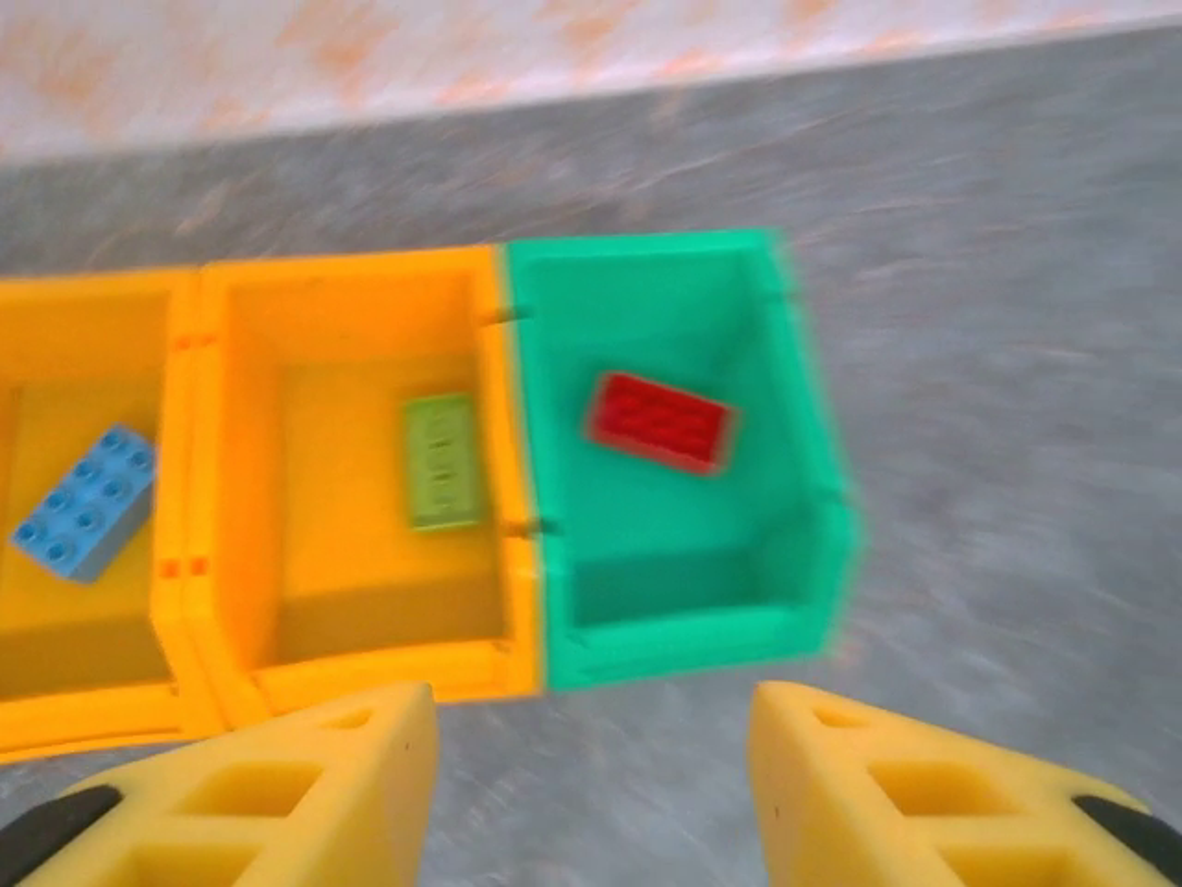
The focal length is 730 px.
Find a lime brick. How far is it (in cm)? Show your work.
Position in the image: (438, 462)
Edge pixels: (436, 395), (448, 528)
Apparent size = sqrt((448 - 436)**2 + (528 - 395)**2) = 134 px
Physical size ~ 6.5 cm
Depth = focal length * physical size / apparent size = 730 * 6.5 / 134 = 35.4 cm
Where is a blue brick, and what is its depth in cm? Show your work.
Position in the image: (80, 503)
Edge pixels: (64, 477), (131, 537)
Apparent size = sqrt((131 - 64)**2 + (537 - 477)**2) = 90 px
Physical size ~ 3.8 cm
Depth = focal length * physical size / apparent size = 730 * 3.8 / 90 = 30.8 cm
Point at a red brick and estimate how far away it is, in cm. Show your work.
Position in the image: (660, 420)
Edge pixels: (595, 403), (724, 443)
Apparent size = sqrt((724 - 595)**2 + (443 - 403)**2) = 135 px
Physical size ~ 6.4 cm
Depth = focal length * physical size / apparent size = 730 * 6.4 / 135 = 34.6 cm
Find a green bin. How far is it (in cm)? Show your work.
Position in the image: (700, 638)
Edge pixels: (657, 236), (707, 667)
Apparent size = sqrt((707 - 657)**2 + (667 - 236)**2) = 434 px
Physical size ~ 18.4 cm
Depth = focal length * physical size / apparent size = 730 * 18.4 / 434 = 30.9 cm
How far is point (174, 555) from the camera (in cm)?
25.1
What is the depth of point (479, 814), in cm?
30.4
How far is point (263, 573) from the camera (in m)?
0.300
